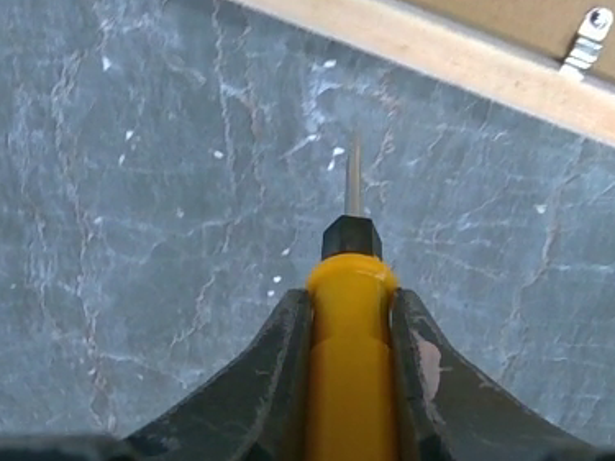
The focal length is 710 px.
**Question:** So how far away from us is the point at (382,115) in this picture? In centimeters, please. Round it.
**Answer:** Roughly 24 cm

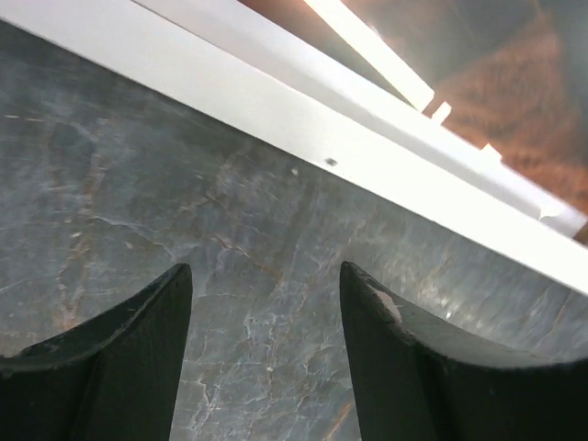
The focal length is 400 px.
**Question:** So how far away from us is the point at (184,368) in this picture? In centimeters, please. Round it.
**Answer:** Roughly 21 cm

